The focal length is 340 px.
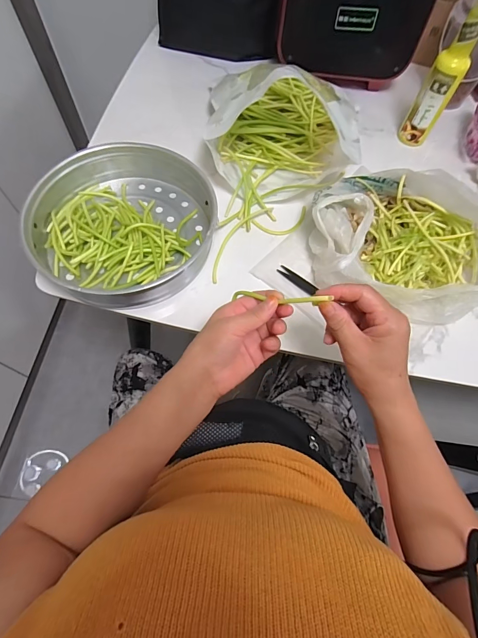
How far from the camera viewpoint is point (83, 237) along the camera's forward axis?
492mm

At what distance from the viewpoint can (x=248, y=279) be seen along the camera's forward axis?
1.667 ft

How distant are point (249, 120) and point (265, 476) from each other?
0.55 m

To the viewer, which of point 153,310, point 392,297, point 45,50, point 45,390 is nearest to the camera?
point 392,297

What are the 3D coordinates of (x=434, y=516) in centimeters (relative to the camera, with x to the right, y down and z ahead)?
(17.7, 17.8, 30.7)

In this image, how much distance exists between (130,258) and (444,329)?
460 millimetres

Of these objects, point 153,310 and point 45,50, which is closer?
point 153,310

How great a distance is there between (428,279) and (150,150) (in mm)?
457

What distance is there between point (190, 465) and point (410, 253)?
0.40m

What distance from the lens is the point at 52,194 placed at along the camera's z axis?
0.51 meters

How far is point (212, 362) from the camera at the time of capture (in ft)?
1.04

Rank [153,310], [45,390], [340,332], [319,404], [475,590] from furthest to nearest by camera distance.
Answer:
[45,390]
[319,404]
[153,310]
[340,332]
[475,590]

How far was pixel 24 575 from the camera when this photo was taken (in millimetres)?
246

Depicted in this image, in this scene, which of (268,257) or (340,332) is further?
(268,257)

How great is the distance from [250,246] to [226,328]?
243 millimetres

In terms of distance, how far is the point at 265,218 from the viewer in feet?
1.81

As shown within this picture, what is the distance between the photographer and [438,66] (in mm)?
541

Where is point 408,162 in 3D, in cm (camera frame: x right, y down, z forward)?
(34.7, -32.1, 69.7)

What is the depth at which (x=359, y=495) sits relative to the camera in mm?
479

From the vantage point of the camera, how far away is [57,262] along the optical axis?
490 mm

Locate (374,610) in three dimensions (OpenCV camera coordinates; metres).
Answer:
(0.079, 0.170, 0.198)

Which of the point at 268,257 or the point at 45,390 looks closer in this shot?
the point at 268,257

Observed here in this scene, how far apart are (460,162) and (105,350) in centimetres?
113.4
